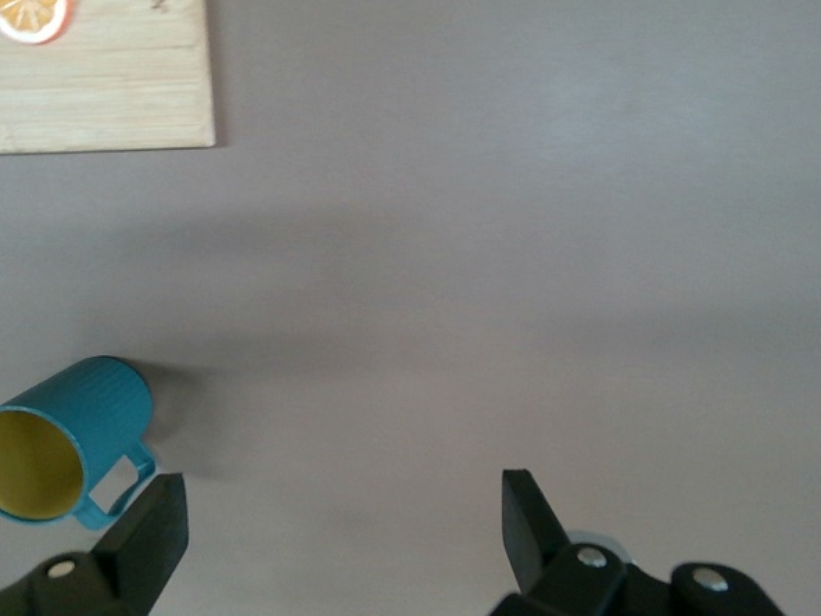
You're trying to reach the cup. Move left or right?
[1] left
[2] right
-> 1
The cup: how far in front of the fingers, along the direction the hand points?
[1] 11.0 centimeters
[2] 20.1 centimeters
-> 2
